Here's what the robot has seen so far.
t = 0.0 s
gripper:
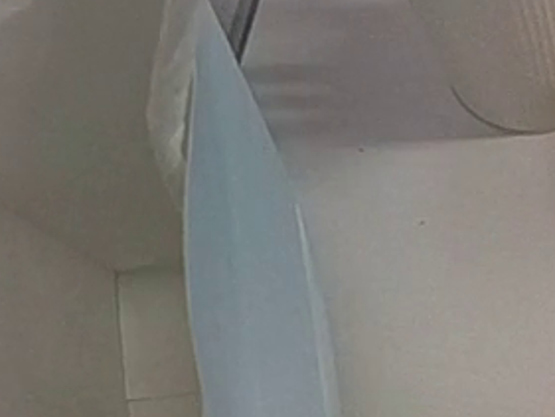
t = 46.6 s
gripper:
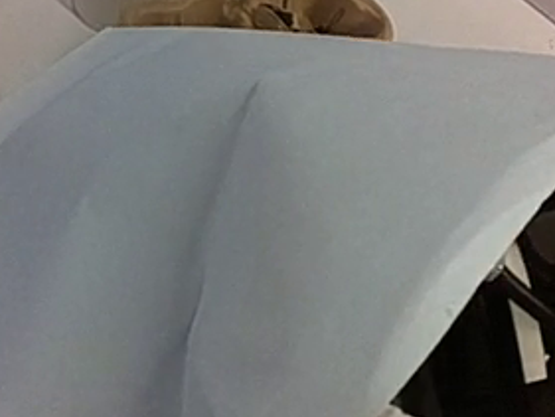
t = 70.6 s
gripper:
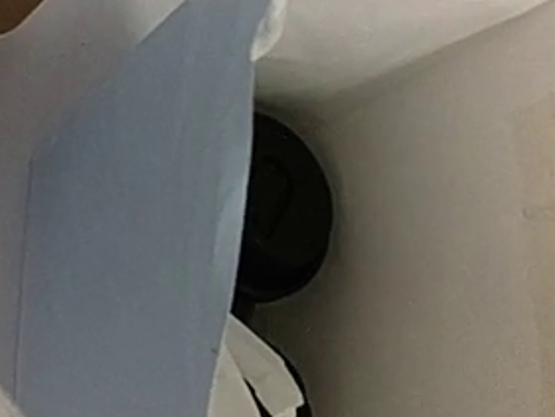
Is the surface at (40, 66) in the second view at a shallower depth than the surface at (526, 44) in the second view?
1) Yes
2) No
1)
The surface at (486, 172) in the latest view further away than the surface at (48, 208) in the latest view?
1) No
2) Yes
1)
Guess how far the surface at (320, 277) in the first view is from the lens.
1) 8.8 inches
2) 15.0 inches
2)
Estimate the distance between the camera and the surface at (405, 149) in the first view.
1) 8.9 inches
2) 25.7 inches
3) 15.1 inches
3)
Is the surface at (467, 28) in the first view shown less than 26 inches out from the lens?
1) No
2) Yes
2)
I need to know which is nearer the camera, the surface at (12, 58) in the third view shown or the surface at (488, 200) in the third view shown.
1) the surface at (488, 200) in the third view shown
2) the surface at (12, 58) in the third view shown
1)
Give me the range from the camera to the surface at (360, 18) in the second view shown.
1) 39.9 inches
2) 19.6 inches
2)
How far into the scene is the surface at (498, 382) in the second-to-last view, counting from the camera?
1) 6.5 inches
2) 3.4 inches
1)
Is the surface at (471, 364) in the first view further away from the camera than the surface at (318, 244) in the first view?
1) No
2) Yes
1)
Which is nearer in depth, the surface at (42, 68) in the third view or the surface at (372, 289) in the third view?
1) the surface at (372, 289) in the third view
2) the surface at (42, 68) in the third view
1)
